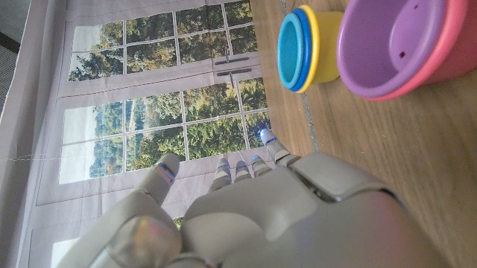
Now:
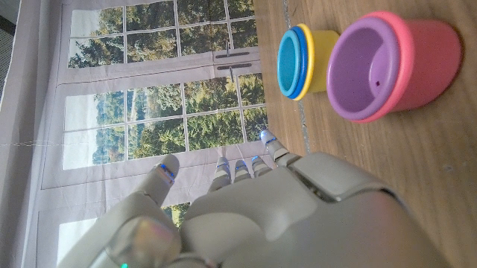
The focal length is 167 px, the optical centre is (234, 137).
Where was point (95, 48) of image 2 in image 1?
[95, 61]
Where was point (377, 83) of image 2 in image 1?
[401, 54]
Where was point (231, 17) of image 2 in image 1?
[229, 24]
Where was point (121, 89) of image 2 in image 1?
[120, 100]
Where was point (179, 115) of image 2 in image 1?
[178, 123]
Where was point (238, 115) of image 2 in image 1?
[239, 120]
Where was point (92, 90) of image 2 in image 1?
[92, 102]
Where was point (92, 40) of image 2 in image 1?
[92, 54]
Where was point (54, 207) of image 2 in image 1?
[49, 224]
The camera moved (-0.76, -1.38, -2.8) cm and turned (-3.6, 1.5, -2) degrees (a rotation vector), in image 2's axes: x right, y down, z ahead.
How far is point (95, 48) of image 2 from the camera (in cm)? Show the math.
Same point in image 1: (95, 61)
Lens distortion: small, but non-square pixels can throw off triangulation
Depth: about 63.3 cm
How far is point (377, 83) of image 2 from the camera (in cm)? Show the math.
Same point in image 1: (401, 54)
Lens distortion: small, but non-square pixels can throw off triangulation
Depth: about 14.8 cm
